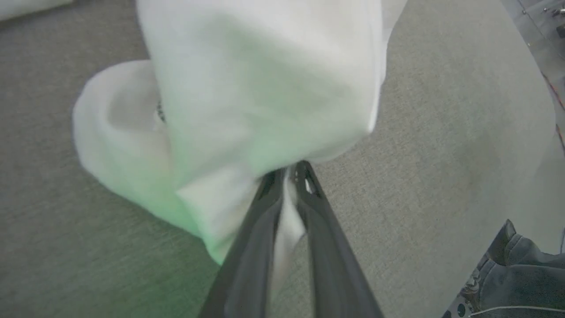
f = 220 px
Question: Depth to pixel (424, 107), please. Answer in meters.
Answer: 0.185 meters

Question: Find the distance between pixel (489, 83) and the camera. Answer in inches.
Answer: 9.8 inches

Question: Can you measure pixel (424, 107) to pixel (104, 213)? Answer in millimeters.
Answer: 228 millimeters

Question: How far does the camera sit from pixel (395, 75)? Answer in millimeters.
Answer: 181 millimeters

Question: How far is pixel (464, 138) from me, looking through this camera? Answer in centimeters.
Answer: 20.0 centimeters

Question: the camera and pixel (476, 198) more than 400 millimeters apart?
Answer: nope

